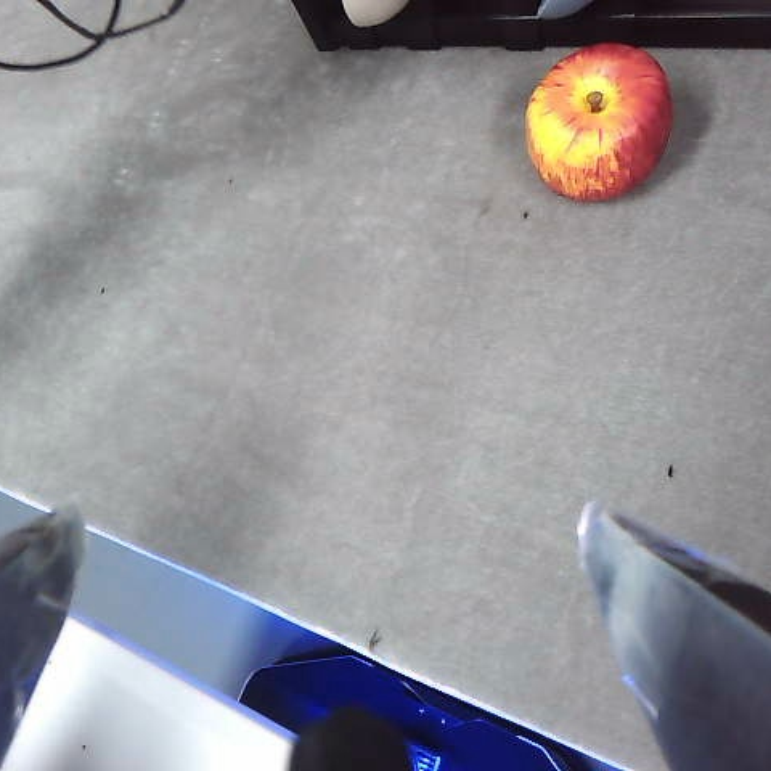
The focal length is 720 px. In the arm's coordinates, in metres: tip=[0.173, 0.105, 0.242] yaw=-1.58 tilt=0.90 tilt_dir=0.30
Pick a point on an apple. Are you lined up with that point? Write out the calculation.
Apple: pixel (599, 111)
Going straight down, the gripper lands at: (514, 661)
Gap right in the picture ≈ 0.074 m
Gap up in the picture ≈ 0.242 m
Picture right, in the arm's axes = (cos(yaw), sin(yaw)) = (cos(-1.58), sin(-1.58)) = (-0.009, -1.000)
Picture up, in the arm's axes = (-sin(yaw), cos(yaw)) = (1.000, -0.009)
Move = gap right · picture right + gap up · picture up = 0.074 · (-0.009, -1.000) + 0.242 · (1.000, -0.009) = (0.241, -0.076) m
New position = tip + move = (0.173, 0.105) + (0.241, -0.076) = (0.414, 0.029) m
Length of the move = √(0.241² + (-0.076)²) = 0.253 m
Lined up (within 0.02 m)? 0.253 ≥ 0.02, so no
